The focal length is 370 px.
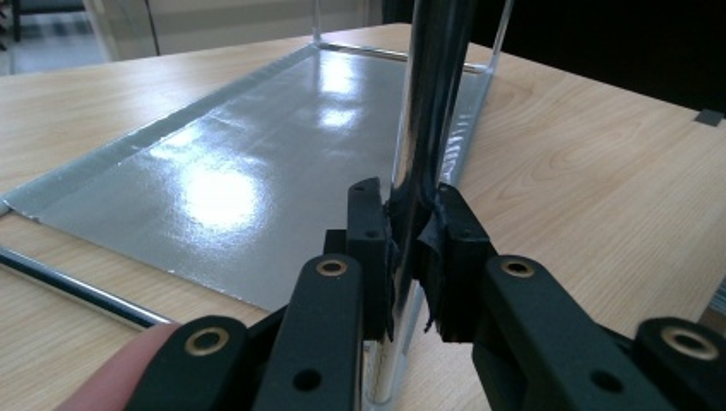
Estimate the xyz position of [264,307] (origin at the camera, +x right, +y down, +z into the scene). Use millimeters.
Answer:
(-50, 52, 190)

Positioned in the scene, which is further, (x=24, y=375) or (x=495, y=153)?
(x=495, y=153)

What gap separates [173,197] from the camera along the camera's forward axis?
0.847 ft

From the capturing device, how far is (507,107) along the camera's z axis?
417 millimetres

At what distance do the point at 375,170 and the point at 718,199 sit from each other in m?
0.27

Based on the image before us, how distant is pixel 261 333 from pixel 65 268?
19.8cm

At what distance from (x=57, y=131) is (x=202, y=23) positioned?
1397 mm

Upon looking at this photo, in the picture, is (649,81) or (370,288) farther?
(649,81)

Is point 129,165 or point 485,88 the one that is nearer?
point 129,165

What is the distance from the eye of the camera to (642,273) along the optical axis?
0.22 m

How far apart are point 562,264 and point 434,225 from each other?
171mm

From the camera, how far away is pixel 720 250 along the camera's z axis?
240mm

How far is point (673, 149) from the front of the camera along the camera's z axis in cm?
35.2

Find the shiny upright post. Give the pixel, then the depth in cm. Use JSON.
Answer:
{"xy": [428, 95], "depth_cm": 7.5}

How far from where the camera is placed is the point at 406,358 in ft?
0.56

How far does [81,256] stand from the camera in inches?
8.33

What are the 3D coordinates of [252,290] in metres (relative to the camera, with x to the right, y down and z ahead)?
(-0.059, 0.045, 0.199)

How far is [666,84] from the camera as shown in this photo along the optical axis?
2.622 feet
